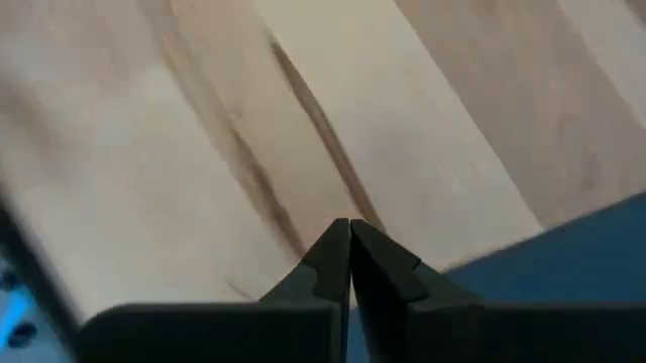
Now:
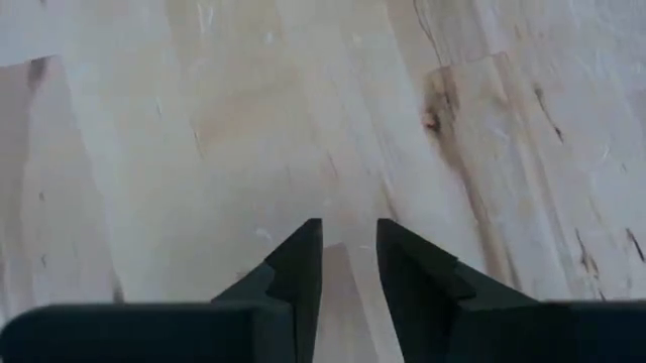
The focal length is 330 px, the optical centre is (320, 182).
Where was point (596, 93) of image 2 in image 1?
out of view
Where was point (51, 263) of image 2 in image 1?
[202, 15]
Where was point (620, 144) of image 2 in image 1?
out of view
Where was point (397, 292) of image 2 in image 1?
on the gripper
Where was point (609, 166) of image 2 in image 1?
out of view
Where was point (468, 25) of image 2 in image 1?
out of view
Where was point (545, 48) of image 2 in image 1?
out of view
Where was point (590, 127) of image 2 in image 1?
out of view
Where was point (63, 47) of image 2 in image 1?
out of view
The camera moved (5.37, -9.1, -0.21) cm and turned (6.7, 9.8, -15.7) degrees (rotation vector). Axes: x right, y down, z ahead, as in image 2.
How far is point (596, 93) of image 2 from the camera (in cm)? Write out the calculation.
In image 1: out of view, so can't triangulate
Depth ≈ 13.5 cm
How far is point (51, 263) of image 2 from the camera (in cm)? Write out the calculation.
In image 1: (202, 15)
Lens distortion: small
Corrected for the turn = (202, 15) rotated by (-6.7, -9.8, 15.7) degrees = (190, 19)
Shift in y = 19 − 263 = -244 px
Pixels from centre = 19 − 182 = -163 px
Depth = (focal length × move down − pixels from centre × move ahead) ÷ shift = (330 × (-9.1) − (-163) × (-0.21)) ÷ (-244) = (-3003 − 34.23) ÷ (-244) = -3037.23 ÷ (-244) = 12.4 cm
